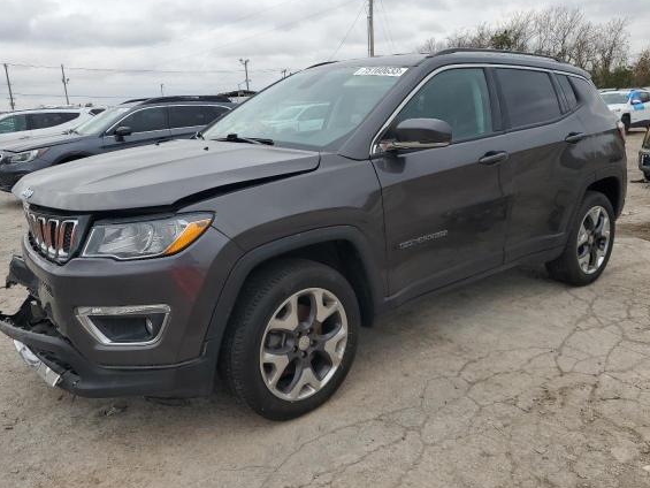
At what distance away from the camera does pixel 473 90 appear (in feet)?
12.3

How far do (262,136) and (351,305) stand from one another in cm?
122

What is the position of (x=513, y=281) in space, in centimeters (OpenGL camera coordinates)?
(162, -32, -495)

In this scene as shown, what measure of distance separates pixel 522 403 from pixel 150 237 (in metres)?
2.07

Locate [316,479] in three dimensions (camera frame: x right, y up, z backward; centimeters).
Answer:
(-3, -102, -250)

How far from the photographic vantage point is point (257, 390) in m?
2.69

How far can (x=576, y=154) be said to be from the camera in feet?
14.3

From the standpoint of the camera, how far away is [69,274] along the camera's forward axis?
8.00 feet

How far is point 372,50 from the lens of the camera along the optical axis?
30.9m

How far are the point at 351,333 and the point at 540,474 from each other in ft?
3.59

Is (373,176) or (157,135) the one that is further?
(157,135)

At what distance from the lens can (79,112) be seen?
14.1m

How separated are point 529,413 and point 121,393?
199cm

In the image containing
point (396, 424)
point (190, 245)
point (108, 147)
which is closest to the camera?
point (190, 245)

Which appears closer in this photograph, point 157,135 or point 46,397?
point 46,397

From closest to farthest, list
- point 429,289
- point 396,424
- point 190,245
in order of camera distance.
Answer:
point 190,245, point 396,424, point 429,289

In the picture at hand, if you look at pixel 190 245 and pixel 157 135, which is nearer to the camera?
pixel 190 245

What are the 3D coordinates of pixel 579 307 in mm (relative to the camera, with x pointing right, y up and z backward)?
(1909, -479, -4332)

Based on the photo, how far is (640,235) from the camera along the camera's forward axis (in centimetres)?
653

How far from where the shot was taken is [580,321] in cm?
408

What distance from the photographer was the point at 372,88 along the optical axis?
343 centimetres

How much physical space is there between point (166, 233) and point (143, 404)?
1203 millimetres

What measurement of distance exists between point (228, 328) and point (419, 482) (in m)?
1.07
